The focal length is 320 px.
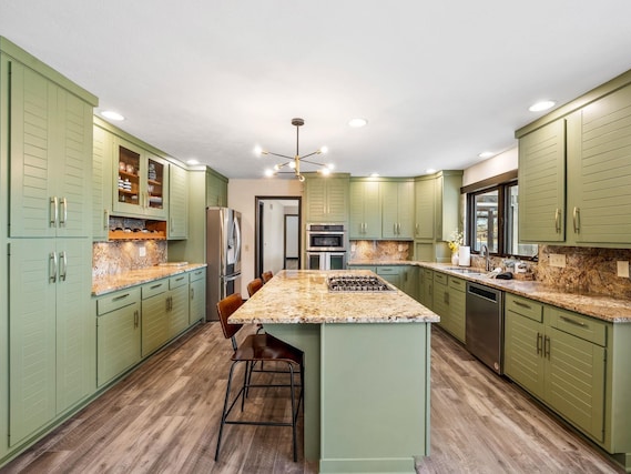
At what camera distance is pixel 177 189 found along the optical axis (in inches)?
178

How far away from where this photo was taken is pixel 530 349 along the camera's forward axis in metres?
2.45

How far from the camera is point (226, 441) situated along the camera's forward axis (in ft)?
6.79

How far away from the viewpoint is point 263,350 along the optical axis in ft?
6.82

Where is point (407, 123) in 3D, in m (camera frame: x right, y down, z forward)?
(0.88, -1.07, 2.96)

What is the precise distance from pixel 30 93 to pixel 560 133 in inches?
149

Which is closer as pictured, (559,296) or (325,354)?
(325,354)

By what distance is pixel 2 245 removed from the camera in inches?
71.6

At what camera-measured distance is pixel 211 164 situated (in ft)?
15.6

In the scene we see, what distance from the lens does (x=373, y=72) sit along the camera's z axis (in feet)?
6.72

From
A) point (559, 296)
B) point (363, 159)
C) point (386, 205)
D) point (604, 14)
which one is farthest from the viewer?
point (386, 205)

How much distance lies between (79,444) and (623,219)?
382 cm

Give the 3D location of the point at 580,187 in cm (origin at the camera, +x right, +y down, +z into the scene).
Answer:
(204, -38, 236)

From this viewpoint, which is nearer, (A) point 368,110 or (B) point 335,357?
(B) point 335,357

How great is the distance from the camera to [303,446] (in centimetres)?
198

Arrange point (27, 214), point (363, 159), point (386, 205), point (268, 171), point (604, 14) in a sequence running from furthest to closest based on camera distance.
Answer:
point (386, 205) > point (363, 159) > point (268, 171) > point (27, 214) > point (604, 14)

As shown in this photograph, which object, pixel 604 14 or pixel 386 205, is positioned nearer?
pixel 604 14

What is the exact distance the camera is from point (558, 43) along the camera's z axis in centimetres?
170

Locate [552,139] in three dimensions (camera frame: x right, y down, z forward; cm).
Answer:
(201, -83, 260)

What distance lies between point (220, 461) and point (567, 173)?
3.23m

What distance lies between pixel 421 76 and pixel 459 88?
1.22 ft

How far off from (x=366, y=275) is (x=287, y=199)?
2872 mm

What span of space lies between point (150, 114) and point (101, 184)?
84 cm
